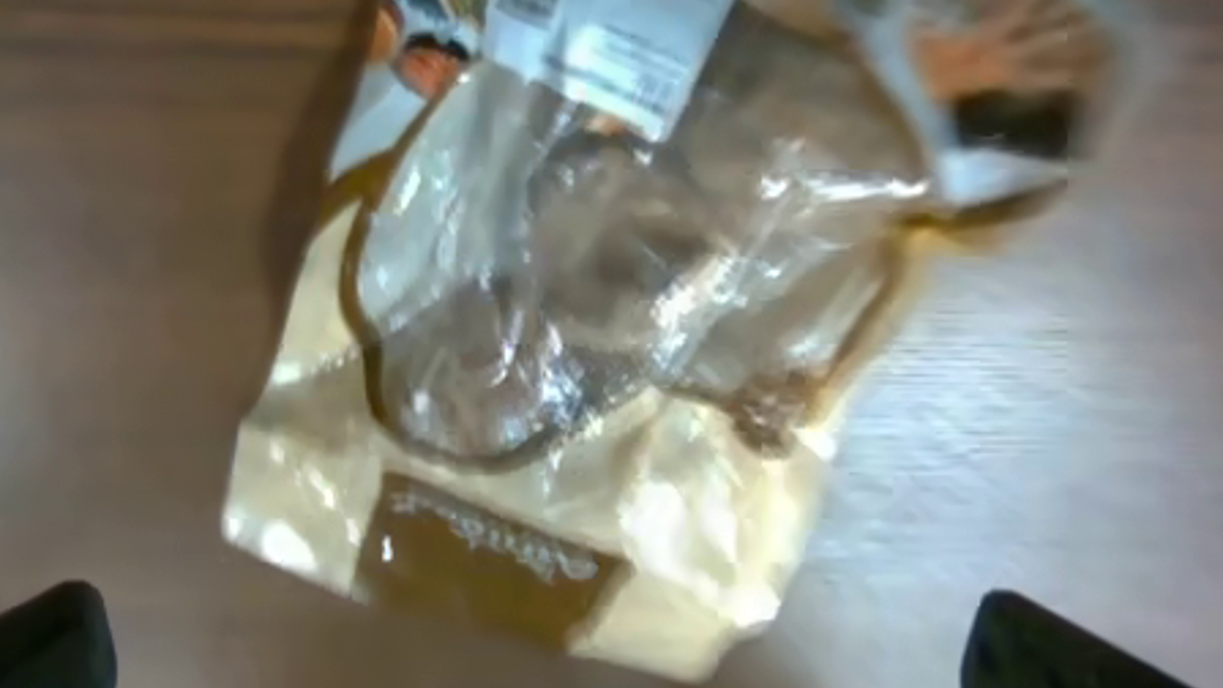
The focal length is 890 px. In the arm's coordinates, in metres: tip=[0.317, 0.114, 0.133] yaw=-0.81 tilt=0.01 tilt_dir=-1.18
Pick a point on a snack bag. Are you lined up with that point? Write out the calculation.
Snack bag: pixel (746, 64)
Going straight down, the gripper lands at: (535, 249)
Gap right in the picture ≈ 0.042 m
Gap up in the picture ≈ 0.043 m
Picture right, in the arm's axes = (cos(yaw), sin(yaw)) = (cos(-0.81), sin(-0.81)) = (0.689, -0.724)
Picture up, in the arm's axes = (-sin(yaw), cos(yaw)) = (0.724, 0.689)
Move = gap right × picture right + gap up × picture up = 0.042 × (0.689, -0.724) + 0.043 × (0.724, 0.689) = (0.060, -0.001) m
New position = tip + move = (0.317, 0.114) + (0.060, -0.001) = (0.377, 0.113) m
Distance to move = √(0.060² + (-0.001)²) = 0.060 m
Lined up (within 0.02 m)? 0.060 ≥ 0.02, so no
